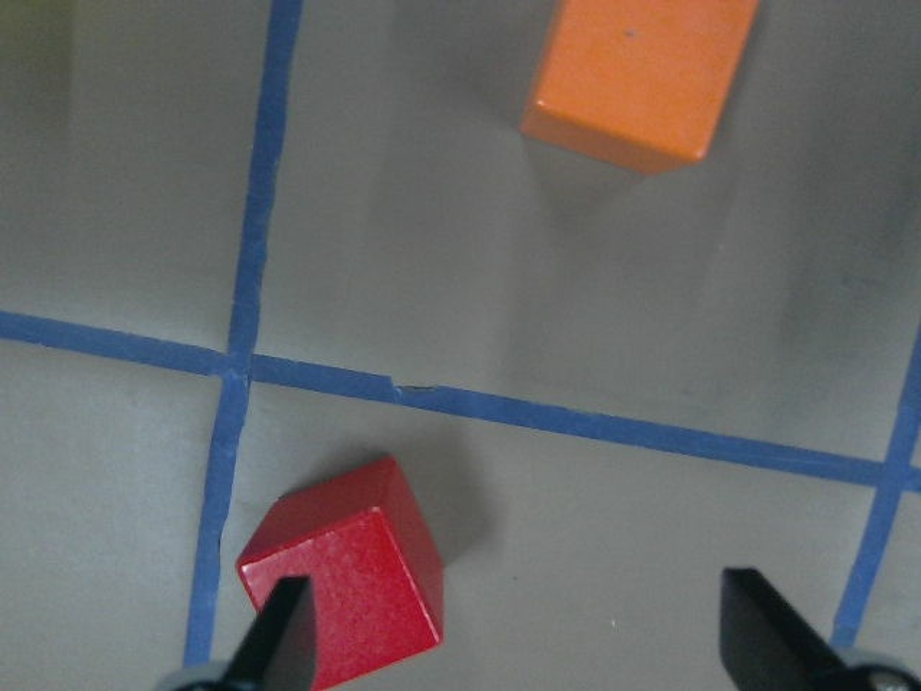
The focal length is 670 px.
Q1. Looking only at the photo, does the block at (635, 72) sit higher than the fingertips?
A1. Yes

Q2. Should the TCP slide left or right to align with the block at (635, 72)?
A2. Right

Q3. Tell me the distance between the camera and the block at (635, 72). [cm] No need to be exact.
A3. 18 centimeters

